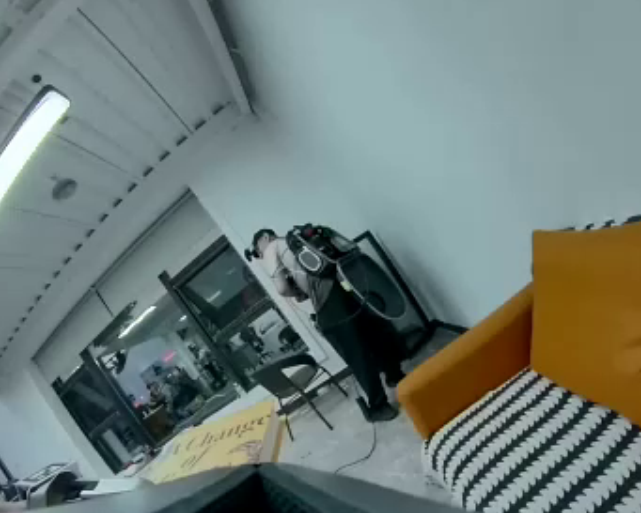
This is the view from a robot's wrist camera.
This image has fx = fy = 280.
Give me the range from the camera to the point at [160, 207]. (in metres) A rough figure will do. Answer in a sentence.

I'd say 2.4 m.

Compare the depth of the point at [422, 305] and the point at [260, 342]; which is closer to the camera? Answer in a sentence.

Pretty sure it's the point at [422, 305].

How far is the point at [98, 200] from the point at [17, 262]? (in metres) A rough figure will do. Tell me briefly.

Just about 0.9 m.

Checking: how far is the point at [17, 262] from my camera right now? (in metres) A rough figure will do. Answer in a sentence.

It's roughly 1.6 m from the lens.

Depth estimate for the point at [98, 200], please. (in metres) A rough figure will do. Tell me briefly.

2.1 m or so.

